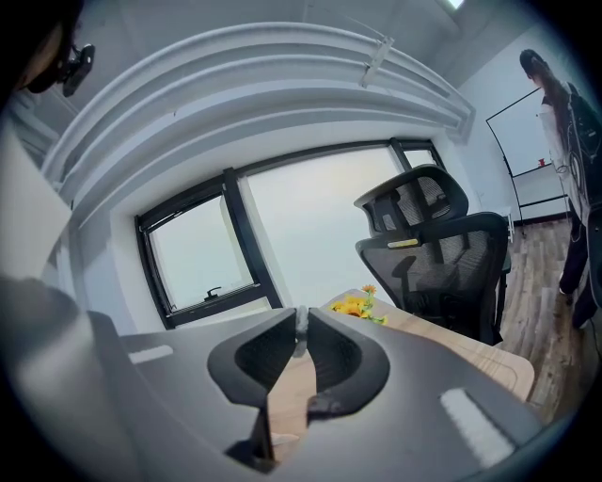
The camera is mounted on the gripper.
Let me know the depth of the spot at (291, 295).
about 38.9 in
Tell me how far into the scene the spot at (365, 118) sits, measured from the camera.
about 33.4 in
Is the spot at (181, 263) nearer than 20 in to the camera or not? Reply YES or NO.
NO
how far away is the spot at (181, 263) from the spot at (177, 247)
about 5.0 in
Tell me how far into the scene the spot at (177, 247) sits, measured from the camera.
about 34.9 in
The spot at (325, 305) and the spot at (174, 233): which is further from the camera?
the spot at (174, 233)
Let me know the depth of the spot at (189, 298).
about 34.8 in
